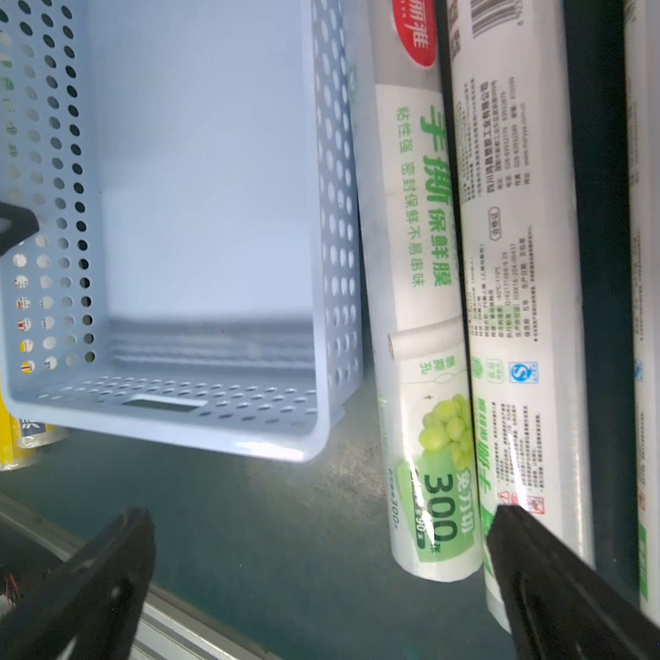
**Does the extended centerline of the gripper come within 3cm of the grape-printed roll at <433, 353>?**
No

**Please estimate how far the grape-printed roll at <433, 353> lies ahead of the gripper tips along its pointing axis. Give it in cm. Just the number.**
9.6

